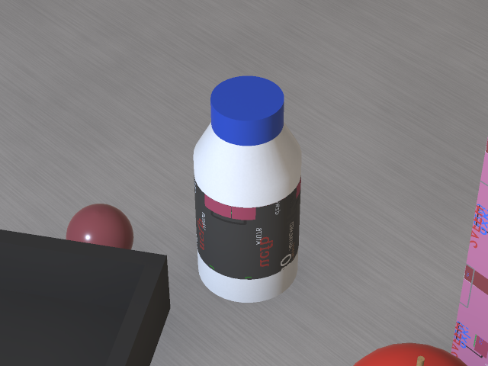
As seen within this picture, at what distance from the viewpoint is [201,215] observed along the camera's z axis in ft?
1.677

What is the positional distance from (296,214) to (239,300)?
49 mm

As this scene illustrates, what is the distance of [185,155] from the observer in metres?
0.607

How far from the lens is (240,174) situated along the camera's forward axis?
0.485 m

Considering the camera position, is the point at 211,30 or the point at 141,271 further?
the point at 211,30

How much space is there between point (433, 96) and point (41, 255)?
243 millimetres

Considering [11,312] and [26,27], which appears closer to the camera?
[11,312]

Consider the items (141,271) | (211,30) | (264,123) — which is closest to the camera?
(264,123)

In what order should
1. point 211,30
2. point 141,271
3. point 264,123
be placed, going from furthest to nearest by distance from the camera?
point 211,30 → point 141,271 → point 264,123

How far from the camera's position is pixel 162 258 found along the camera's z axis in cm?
50.5

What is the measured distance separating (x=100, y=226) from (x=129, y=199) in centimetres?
5.8

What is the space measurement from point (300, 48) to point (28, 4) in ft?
0.551

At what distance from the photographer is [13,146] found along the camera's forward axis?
0.614 m

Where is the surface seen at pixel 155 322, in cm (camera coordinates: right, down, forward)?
(-3.7, 5.9, 50.4)

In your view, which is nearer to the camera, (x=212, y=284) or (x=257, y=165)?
(x=257, y=165)

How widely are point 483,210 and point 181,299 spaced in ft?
0.539

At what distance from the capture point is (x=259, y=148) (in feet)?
1.583

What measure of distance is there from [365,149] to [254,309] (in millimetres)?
124

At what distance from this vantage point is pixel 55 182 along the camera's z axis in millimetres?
592

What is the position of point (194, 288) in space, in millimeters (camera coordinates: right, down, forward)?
(-23, 48, 538)

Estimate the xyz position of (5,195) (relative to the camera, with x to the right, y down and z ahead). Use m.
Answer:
(-0.117, 0.006, 0.585)

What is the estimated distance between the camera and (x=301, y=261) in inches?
21.66

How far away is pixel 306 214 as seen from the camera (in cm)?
57.4
